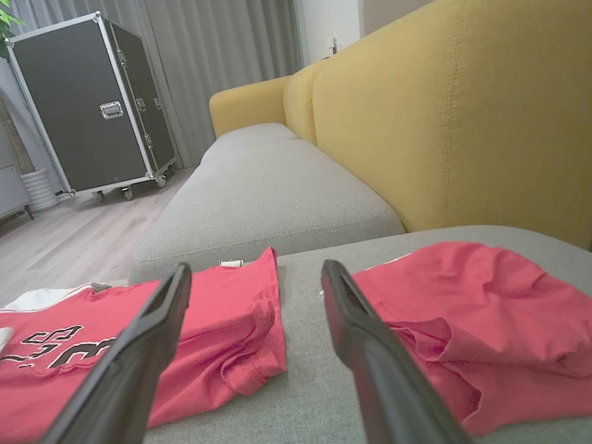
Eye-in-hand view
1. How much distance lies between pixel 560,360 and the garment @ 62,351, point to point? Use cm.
roughly 40 cm
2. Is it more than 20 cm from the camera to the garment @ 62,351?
yes
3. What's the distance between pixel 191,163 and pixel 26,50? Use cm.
roughly 176 cm
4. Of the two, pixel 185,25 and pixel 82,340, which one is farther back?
pixel 185,25
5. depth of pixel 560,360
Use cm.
roughly 20 cm
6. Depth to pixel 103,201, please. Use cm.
roughly 270 cm
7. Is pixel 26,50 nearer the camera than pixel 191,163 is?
yes
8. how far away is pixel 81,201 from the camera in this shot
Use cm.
roughly 282 cm
